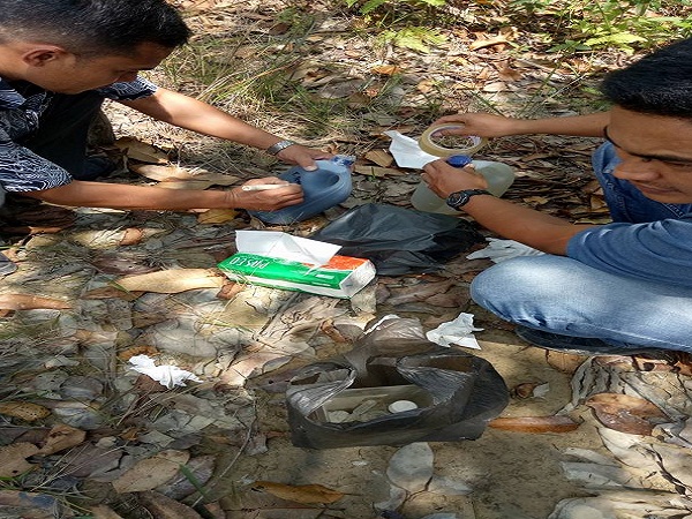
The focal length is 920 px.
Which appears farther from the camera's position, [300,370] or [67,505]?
[300,370]

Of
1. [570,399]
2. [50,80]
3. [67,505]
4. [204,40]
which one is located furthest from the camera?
[204,40]

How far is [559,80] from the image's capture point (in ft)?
14.0

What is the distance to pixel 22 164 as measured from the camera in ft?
9.31

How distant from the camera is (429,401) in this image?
7.14ft

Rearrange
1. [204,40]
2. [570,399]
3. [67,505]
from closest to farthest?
[67,505] < [570,399] < [204,40]

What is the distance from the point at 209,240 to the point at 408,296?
75 centimetres

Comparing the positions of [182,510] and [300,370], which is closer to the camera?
[182,510]

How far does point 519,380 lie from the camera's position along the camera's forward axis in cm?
236

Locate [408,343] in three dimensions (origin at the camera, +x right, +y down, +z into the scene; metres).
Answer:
(0.16, 0.22, 2.40)

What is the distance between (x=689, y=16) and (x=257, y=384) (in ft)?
11.0

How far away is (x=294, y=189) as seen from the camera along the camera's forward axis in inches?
117

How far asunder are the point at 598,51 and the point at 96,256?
9.01ft

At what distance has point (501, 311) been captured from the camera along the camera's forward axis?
8.10ft

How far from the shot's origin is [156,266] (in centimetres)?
293

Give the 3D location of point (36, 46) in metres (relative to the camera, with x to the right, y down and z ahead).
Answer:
(-0.89, -0.61, 2.66)

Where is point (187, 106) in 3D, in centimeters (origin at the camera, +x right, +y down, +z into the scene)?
(-57, -55, 336)

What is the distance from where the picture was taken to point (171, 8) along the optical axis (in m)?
2.72

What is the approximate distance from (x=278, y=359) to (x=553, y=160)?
160 cm

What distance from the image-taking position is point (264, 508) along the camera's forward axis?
6.35 ft

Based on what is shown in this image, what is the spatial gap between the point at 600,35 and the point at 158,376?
304 centimetres

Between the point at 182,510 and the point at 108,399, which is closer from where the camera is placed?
the point at 182,510

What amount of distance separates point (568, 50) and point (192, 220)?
2243 mm
